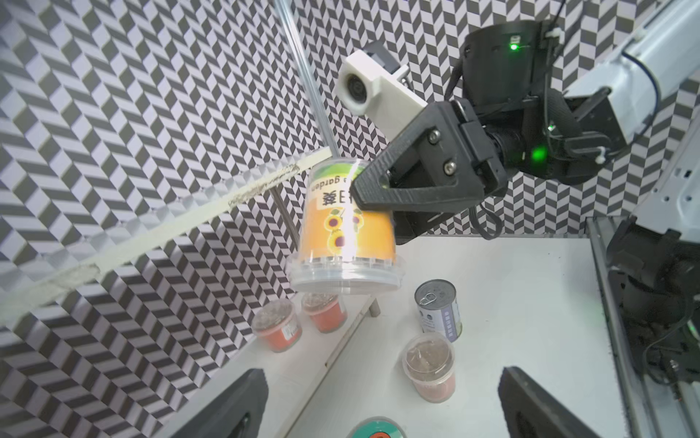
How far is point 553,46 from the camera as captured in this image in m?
0.187

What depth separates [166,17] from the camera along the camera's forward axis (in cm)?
49.0

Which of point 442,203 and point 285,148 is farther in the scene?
point 285,148

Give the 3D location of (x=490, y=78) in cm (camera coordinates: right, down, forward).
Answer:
(9.7, -12.0, 20.0)

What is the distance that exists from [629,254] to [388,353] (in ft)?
1.245

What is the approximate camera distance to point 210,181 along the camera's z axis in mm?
570

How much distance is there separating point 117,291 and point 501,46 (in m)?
0.665

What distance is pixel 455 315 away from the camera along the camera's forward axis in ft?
1.371

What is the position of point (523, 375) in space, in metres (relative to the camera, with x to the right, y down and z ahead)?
(0.052, 0.045, 0.084)

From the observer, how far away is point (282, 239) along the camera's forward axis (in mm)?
725

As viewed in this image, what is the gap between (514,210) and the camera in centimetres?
68.2

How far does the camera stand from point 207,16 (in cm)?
54.7

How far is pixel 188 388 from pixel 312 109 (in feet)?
2.576

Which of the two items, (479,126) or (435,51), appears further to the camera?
(435,51)

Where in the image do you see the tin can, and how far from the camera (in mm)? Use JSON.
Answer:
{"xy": [439, 309], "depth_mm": 401}

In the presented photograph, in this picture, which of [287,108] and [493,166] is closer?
[493,166]

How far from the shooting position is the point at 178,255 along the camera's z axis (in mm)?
518

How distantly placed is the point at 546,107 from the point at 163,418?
2.555 ft
